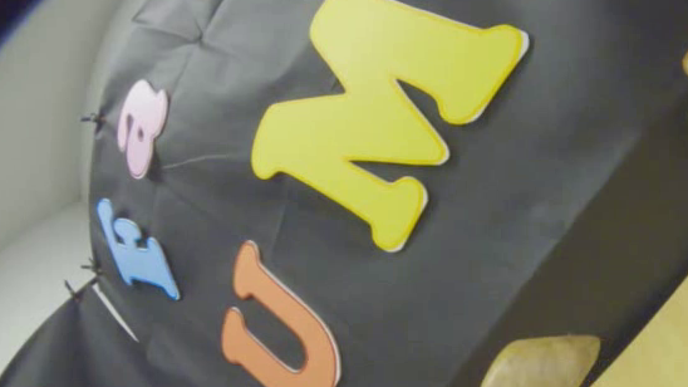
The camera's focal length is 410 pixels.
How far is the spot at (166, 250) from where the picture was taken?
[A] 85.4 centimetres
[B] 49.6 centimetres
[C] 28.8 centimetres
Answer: A
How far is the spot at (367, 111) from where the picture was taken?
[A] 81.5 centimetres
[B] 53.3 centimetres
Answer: B
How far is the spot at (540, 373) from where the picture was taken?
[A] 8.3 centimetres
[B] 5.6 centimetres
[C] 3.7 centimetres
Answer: A
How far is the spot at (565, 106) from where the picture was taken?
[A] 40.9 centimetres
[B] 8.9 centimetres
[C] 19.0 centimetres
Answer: A
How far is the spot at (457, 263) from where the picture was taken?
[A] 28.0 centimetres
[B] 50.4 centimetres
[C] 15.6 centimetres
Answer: B
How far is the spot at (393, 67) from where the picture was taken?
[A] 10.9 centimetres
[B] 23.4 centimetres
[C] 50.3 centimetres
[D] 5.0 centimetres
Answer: C
